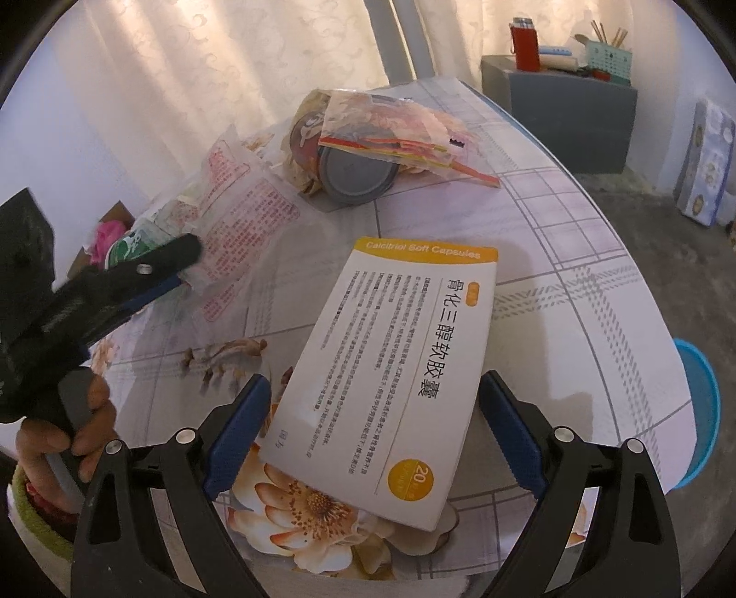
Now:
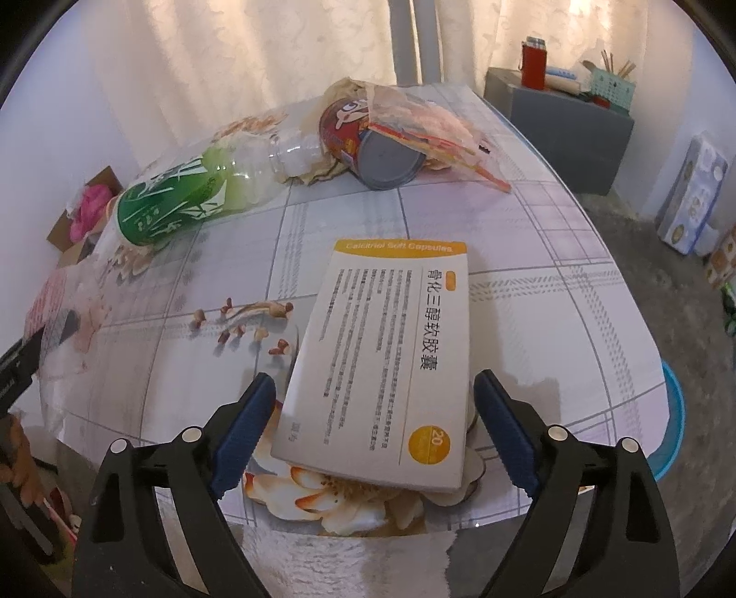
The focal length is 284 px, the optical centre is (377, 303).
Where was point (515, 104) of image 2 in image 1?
[513, 89]
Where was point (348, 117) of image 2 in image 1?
[309, 133]
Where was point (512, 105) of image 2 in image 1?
[510, 91]
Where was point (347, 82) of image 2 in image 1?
[317, 93]
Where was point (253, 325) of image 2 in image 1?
[232, 364]
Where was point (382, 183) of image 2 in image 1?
[355, 198]
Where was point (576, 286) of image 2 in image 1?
[581, 294]
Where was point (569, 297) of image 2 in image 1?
[573, 308]
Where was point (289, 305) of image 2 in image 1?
[263, 342]
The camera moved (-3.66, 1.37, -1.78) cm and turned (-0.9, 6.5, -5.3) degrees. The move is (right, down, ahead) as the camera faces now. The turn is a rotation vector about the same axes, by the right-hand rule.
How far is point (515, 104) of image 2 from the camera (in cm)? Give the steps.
In image 1: (513, 89)
Lens distortion: too large to triangulate
Depth by eye ≈ 65.4 cm
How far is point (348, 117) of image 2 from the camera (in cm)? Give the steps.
In image 1: (309, 133)
Lens distortion: too large to triangulate
Depth by eye ≈ 19.5 cm
